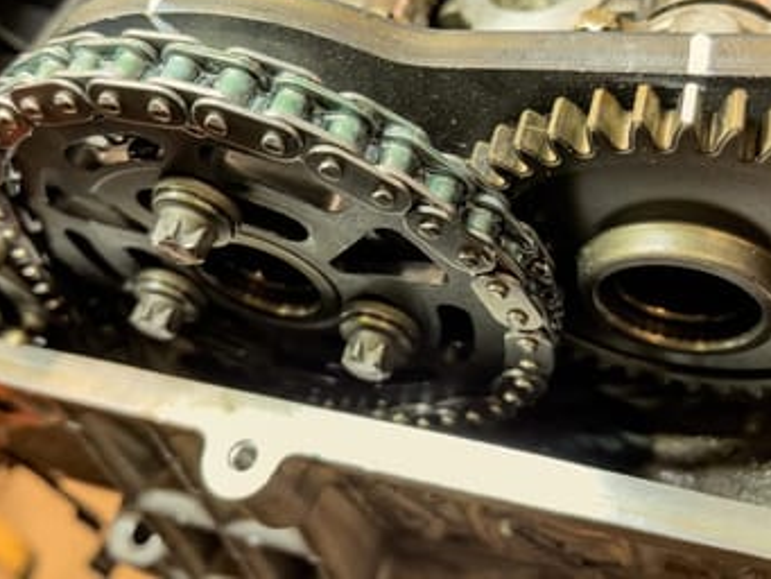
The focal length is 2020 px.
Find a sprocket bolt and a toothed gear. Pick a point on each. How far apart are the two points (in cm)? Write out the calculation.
Sprocket bolt: at (191, 220), depth: about 34.0 cm
Toothed gear: at (263, 222), depth: about 35.8 cm
Gap across the image: about 1.1 cm
Depth gap = 35.8 - 34.0 = 1.8 cm
Straight-line distance = sqrt(gap across the image^2 + depth gap^2) = sqrt(1.1^2 + 1.8^2) = 2.1 cm
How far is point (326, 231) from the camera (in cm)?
34.6
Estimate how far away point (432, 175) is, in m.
0.322
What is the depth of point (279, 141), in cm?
31.5
